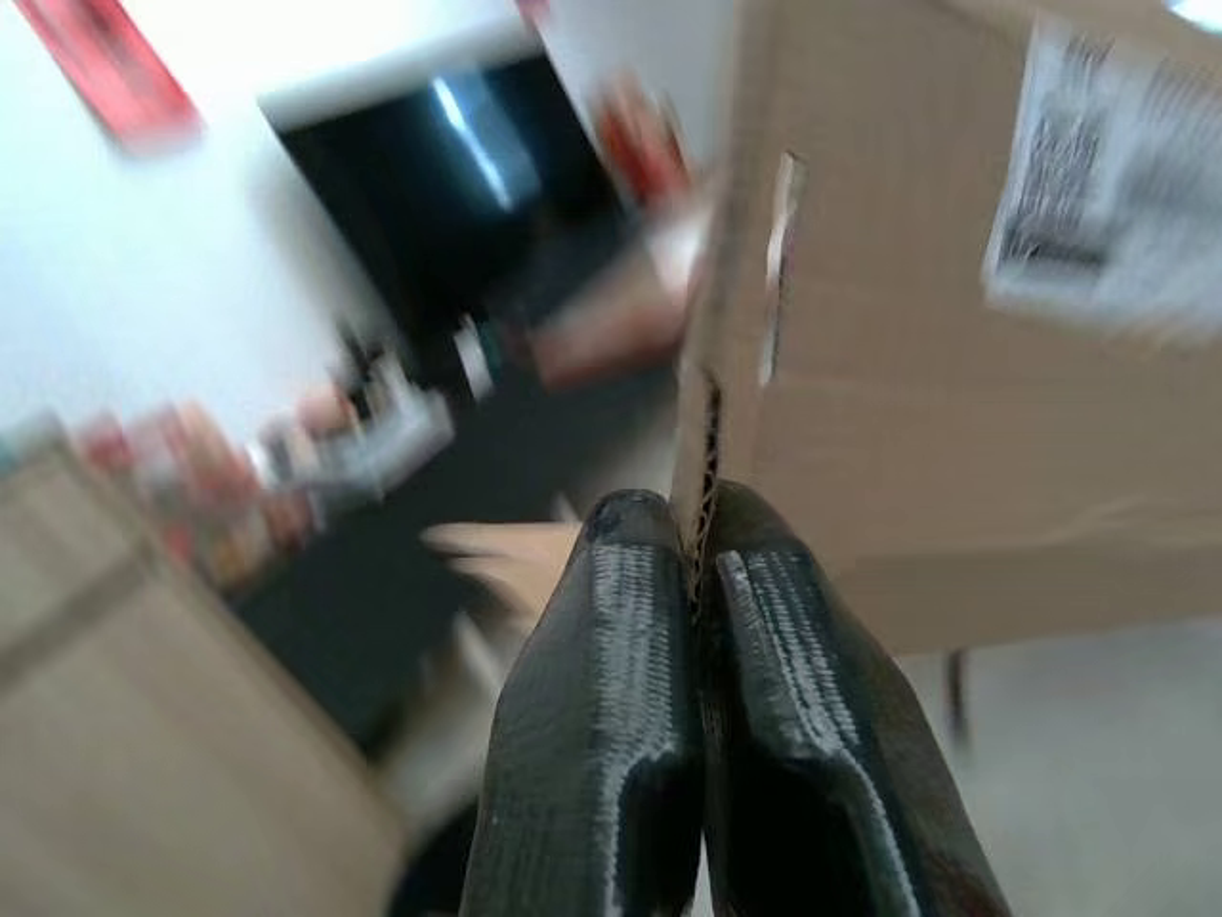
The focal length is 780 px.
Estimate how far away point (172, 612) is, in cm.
97.7
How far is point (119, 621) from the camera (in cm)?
93.7
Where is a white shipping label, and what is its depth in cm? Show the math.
Location: (1110, 218)
Edge pixels: (1097, 321), (1151, 54)
Size in pixels = sqrt((1151 - 1097)^2 + (321 - 54)^2) = 272 px
Physical size: about 5.0 cm
Depth = focal length * physical size / size in pixels = 780 * 5.0 / 272 = 14.3 cm
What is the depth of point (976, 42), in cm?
12.8
